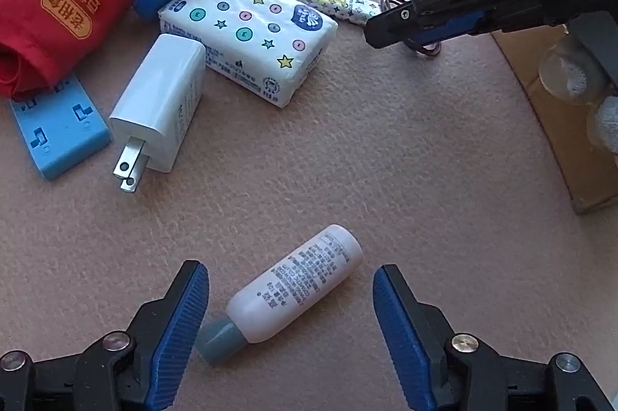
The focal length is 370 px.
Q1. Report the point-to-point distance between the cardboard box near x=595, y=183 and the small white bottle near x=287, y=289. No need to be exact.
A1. 8 in

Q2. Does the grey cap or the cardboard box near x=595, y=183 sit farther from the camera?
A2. the cardboard box

